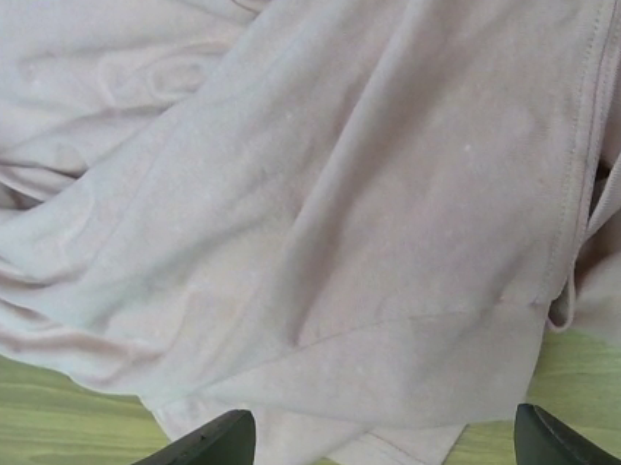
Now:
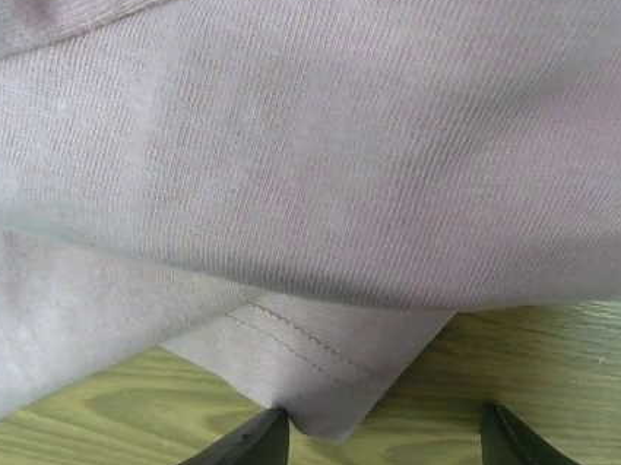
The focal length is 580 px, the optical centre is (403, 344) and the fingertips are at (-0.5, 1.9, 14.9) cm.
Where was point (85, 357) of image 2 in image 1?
[294, 463]
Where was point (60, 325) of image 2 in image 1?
[284, 448]
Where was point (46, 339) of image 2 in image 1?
[277, 455]
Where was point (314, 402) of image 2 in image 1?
out of view
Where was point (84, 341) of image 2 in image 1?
[294, 455]
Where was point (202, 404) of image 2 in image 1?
out of view
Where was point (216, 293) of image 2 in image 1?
[352, 428]
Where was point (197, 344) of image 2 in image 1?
[344, 456]
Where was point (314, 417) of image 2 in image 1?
out of view
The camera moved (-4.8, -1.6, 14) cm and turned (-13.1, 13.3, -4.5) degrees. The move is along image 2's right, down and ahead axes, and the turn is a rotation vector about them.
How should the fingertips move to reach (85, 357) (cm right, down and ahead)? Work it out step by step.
Same point in image 1: (294, 463)
Lens distortion: too large to triangulate
Depth by eye ≈ 13.7 cm
Right of the camera = (x - centre x) × depth / focal length = (85 - 403) × 13.7 / 580 = -7.5 cm
Down from the camera = (y - centre y) × depth / focal length = (357 - 344) × 13.7 / 580 = 0.3 cm
From the fingertips = (right, down, depth) - fingertips = (-7.5, 0.3, 13.7) - (-0.5, 1.9, 14.9) = (-7.0, -1.6, -1.2) cm
Between the fingers? no
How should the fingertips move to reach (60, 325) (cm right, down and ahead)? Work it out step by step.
Same point in image 1: (284, 448)
Lens distortion: small
With the camera's turn undone = (284, 448) rotated by (13.1, -13.3, 4.5) degrees = (133, 301)
Shift in x = 133 - 60 = 73 px
Pixels from centre = 133 - 403 = -270 px
Depth = (focal length × move right - pixels from centre × move ahead) / shift = (580 × (-4.8) - (-270) × 14) / 73 = (-2784 - (-3780)) / 73 = 996 / 73 = 13.6 cm
Right of the camera = (x - centre x) × depth / focal length = (60 - 403) × 13.6 / 580 = -8.0 cm
Down from the camera = (y - centre y) × depth / focal length = (325 - 344) × 13.6 / 580 = -0.4 cm
From the fingertips = (right, down, depth) - fingertips = (-8.0, -0.4, 13.6) - (-0.5, 1.9, 14.9) = (-7.5, -2.3, -1.3) cm
Between the fingers? no
